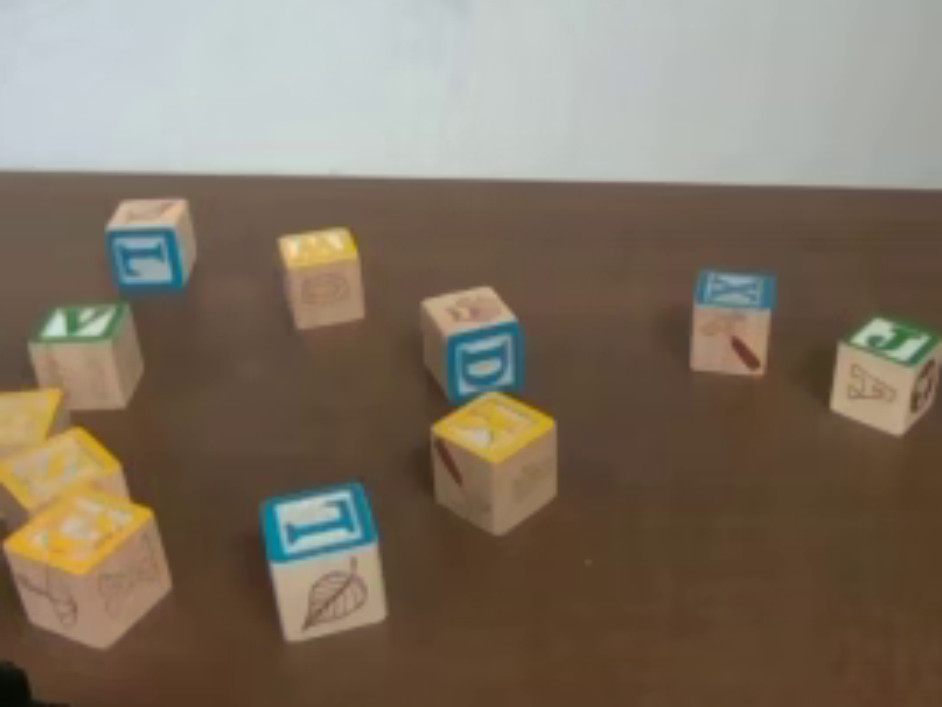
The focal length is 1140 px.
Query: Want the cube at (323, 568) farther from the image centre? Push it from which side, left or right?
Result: right
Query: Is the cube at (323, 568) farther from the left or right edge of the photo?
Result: right
